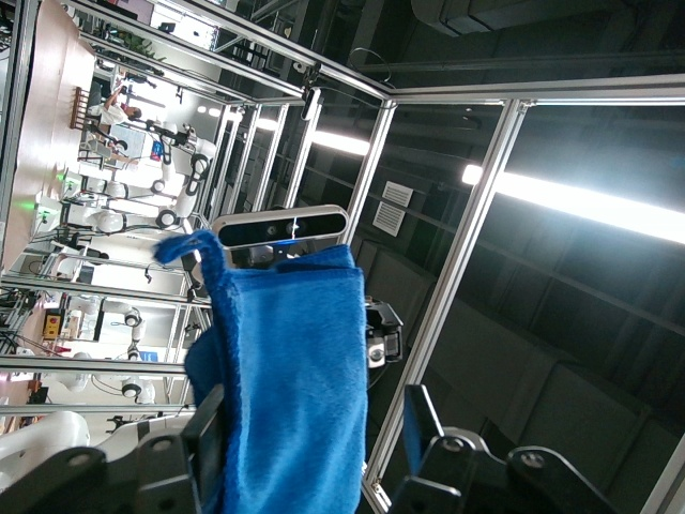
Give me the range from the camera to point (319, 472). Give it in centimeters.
16.8 cm

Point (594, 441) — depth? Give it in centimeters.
203.7 cm

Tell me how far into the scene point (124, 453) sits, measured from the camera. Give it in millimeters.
731 mm

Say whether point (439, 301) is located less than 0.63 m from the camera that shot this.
no

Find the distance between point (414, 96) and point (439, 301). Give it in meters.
0.672 m

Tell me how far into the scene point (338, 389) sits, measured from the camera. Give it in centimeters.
17.8 cm

